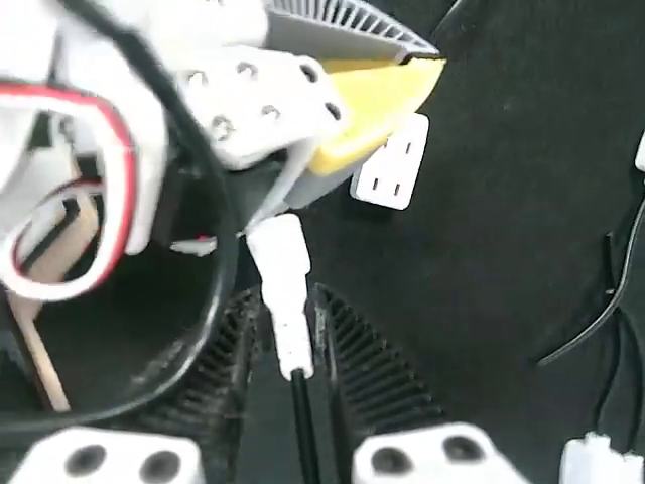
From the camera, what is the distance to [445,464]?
0.07 metres

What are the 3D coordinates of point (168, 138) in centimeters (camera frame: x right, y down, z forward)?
(-2.9, -1.9, 8.9)

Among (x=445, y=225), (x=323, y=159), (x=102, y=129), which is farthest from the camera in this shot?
(x=445, y=225)

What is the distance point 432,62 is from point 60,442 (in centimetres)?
13.5

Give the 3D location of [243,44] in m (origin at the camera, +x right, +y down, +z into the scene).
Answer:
(-0.017, -0.043, 0.104)

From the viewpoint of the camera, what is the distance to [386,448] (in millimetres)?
75

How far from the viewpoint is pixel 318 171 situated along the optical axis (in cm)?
10.8

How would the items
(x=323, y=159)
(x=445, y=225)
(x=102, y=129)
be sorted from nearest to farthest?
(x=102, y=129)
(x=323, y=159)
(x=445, y=225)

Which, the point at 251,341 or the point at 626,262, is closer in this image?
the point at 251,341

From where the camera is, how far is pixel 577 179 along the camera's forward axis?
0.28 meters

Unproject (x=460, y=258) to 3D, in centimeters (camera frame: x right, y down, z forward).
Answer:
(8.5, 1.3, 27.1)

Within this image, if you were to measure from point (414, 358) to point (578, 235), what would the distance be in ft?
0.41

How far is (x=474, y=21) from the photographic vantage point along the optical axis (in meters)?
0.26

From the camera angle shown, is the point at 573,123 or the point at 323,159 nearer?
the point at 323,159

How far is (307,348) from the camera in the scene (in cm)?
12.8

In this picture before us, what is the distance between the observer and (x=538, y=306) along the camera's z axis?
28.1 cm

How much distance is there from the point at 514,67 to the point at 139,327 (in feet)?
0.84

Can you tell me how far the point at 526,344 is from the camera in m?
0.28

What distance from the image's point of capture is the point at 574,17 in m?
0.26

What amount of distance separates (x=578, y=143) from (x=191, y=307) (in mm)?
244

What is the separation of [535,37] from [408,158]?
106mm

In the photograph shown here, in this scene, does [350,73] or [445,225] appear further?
[445,225]

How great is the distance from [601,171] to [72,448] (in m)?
0.30
